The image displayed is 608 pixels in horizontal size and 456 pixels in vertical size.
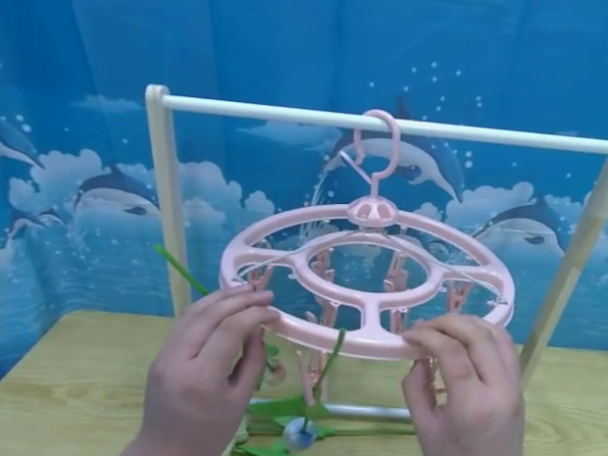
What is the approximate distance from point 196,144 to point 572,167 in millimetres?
491

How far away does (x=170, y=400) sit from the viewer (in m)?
0.323

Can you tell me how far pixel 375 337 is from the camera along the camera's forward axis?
1.177 ft

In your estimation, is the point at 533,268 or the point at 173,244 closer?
the point at 173,244

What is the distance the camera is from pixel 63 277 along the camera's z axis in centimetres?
79.0

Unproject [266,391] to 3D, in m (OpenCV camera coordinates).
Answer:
(-0.046, 0.222, 0.563)

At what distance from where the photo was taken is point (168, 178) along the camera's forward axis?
18.52 inches

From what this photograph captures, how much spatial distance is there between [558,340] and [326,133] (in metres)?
0.561

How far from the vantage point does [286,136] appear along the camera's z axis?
2.019 feet

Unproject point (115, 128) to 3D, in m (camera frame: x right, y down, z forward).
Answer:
(-0.234, -0.137, 0.629)

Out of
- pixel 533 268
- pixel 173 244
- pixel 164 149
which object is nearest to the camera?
pixel 164 149

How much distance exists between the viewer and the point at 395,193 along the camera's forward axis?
0.638m

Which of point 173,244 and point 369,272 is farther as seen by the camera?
point 369,272

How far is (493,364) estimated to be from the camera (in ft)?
1.023

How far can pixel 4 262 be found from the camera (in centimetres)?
68.0

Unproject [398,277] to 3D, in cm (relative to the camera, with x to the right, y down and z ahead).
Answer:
(11.8, 6.8, 56.7)

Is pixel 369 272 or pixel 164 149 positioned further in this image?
pixel 369 272

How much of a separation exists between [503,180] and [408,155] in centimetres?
13.4

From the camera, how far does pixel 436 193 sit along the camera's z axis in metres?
0.636

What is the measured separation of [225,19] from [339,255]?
37.1 cm

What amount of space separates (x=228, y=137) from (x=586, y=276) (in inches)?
22.89

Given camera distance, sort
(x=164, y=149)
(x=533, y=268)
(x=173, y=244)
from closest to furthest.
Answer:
(x=164, y=149), (x=173, y=244), (x=533, y=268)

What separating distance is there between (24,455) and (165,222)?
1.225 feet
